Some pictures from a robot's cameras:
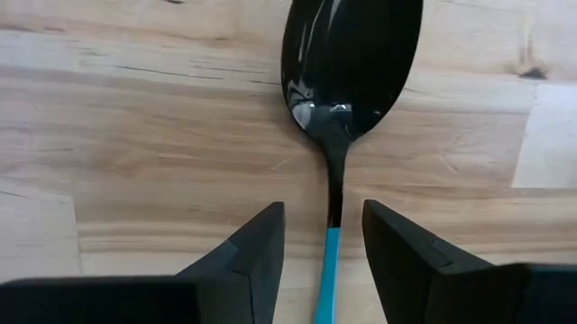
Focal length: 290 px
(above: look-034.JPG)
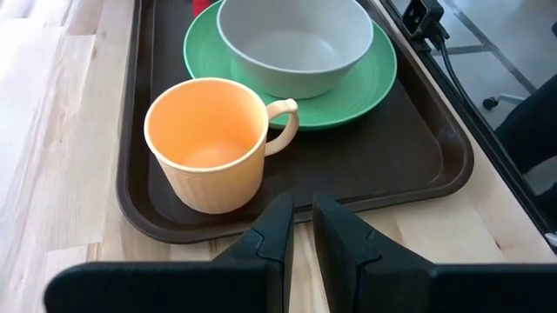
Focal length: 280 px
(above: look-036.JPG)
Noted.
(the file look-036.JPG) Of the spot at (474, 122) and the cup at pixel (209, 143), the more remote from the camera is the spot at (474, 122).
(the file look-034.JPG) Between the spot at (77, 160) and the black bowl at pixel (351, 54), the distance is 93 mm.
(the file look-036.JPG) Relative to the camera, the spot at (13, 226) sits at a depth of 236 mm.
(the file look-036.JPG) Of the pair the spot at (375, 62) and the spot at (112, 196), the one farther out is the spot at (375, 62).
